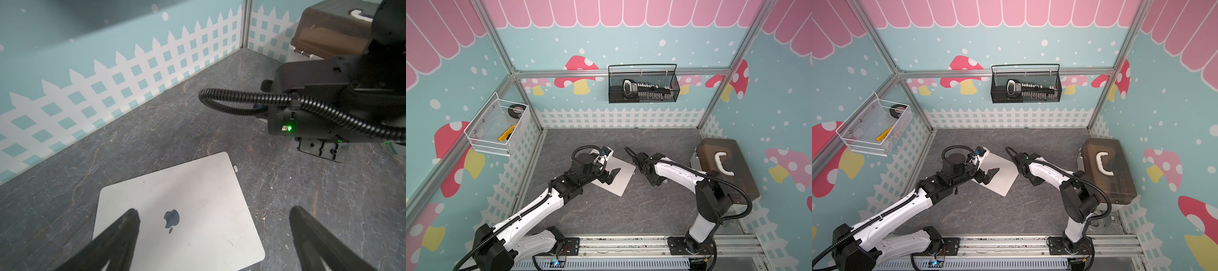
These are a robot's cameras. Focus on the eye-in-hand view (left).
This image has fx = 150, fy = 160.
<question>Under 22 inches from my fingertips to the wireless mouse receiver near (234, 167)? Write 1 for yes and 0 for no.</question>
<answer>1</answer>
